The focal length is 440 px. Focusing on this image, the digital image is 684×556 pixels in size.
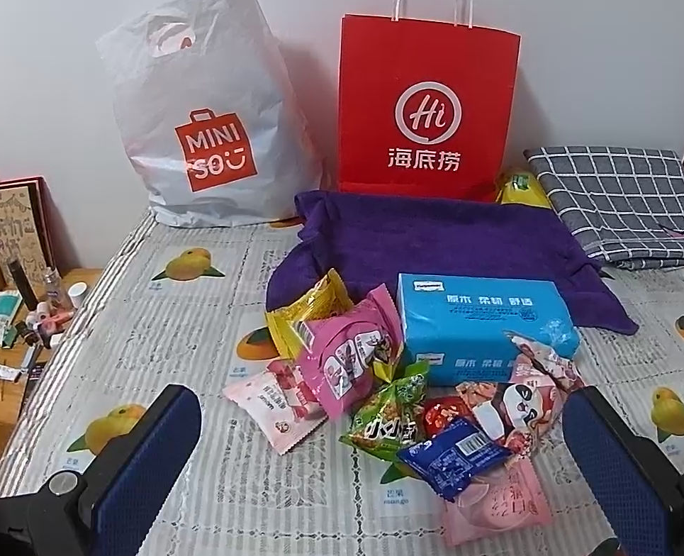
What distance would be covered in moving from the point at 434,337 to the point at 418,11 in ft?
1.530

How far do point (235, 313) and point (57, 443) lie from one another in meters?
0.221

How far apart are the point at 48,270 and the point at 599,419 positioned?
32.05 inches

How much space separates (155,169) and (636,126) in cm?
78.0

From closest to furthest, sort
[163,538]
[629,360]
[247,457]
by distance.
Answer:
[163,538], [247,457], [629,360]

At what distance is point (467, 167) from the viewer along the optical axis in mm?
558

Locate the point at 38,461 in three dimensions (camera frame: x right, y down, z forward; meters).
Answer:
(-0.249, 0.148, 0.267)

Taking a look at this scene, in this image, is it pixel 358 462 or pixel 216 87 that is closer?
pixel 358 462

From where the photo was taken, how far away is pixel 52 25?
1.667ft

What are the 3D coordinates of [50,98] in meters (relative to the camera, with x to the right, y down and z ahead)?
(-0.513, -0.300, 0.585)

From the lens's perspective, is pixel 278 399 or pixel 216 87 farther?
pixel 216 87

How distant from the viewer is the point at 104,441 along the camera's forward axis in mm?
291

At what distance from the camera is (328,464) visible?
0.972 feet

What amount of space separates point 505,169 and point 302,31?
38.7 cm

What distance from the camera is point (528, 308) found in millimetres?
352

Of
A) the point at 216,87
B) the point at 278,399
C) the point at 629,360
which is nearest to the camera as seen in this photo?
the point at 278,399

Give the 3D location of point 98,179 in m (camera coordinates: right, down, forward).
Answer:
(-0.440, -0.172, 0.683)

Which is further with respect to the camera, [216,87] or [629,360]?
[216,87]

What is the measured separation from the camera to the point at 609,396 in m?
0.341

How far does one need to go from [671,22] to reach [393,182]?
0.585m

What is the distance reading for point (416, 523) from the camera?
257 mm

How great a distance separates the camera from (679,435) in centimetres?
28.9

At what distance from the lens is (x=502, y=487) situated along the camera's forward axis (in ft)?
0.826
